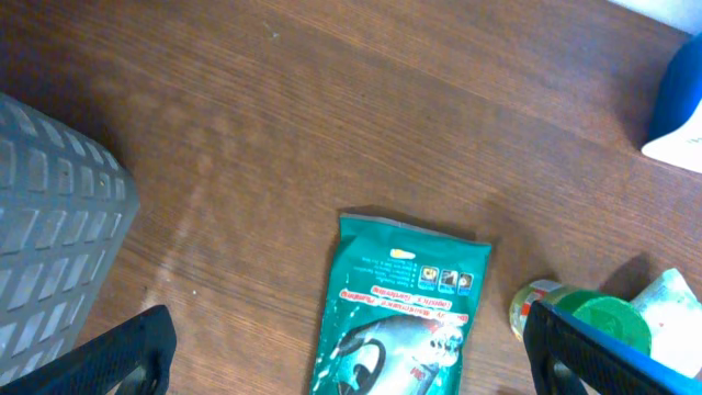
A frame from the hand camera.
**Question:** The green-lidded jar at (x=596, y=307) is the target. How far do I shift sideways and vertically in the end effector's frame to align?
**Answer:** right by 178 mm and down by 112 mm

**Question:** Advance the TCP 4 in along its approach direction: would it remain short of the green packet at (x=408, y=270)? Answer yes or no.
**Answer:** yes

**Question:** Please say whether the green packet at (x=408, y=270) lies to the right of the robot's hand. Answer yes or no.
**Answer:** yes

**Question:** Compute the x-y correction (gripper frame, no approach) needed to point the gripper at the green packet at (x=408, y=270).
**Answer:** right by 50 mm and down by 122 mm

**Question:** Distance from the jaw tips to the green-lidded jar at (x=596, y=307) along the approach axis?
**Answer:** 125 mm

